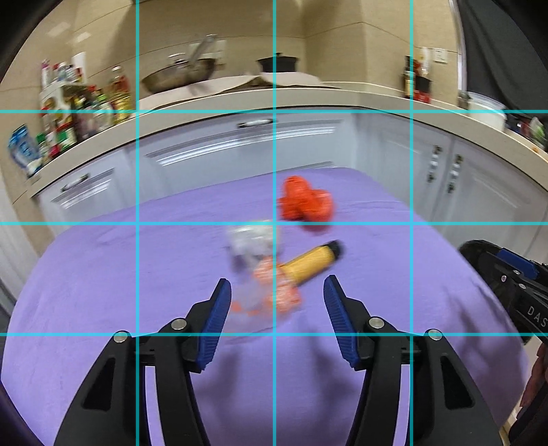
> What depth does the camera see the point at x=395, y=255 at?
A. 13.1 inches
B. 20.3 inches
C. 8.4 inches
C
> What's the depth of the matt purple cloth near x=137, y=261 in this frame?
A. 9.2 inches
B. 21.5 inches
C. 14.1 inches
A
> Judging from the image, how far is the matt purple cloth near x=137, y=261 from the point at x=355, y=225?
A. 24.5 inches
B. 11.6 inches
B
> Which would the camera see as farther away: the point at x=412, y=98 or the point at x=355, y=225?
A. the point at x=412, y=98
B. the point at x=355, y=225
A
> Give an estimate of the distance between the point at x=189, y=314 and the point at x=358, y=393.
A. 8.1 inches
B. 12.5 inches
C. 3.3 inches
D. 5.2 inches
D
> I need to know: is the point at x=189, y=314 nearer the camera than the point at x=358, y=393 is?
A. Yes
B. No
A
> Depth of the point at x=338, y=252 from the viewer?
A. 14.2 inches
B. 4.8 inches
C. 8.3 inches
C
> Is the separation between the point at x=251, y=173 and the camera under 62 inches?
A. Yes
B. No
A
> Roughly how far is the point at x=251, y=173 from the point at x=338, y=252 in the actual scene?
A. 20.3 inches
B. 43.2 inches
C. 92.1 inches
A
